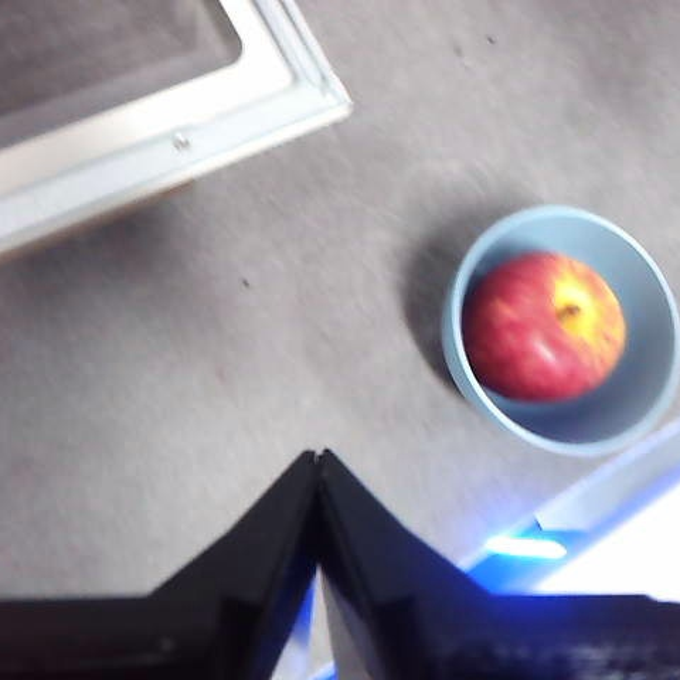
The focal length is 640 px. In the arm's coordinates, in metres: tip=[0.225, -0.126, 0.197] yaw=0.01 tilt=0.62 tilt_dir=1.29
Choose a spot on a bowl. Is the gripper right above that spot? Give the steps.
Bowl: at (648, 367)
Spot straight below the gripper: (241, 484)
Offset right in the picture ≈ 0.198 m
Offset up in the picture ≈ 0.055 m
Picture right, in the arm's axes = (cos(yaw), sin(yaw)) = (cos(0.01), sin(0.01)) = (1.000, 0.010)
Picture up, in the arm's axes = (-sin(yaw), cos(yaw)) = (-0.010, 1.000)
Move = offset right × picture right + offset up × picture up = 0.198 × (1.000, 0.010) + 0.055 × (-0.010, 1.000) = (0.197, 0.057) m
Goal = tip + move = (0.225, -0.126) + (0.197, 0.057) = (0.422, -0.069) m
Length of the move = √(0.197² + 0.057²) = 0.205 m
Lined up (within 0.02 m)? 0.205 ≥ 0.02, so no
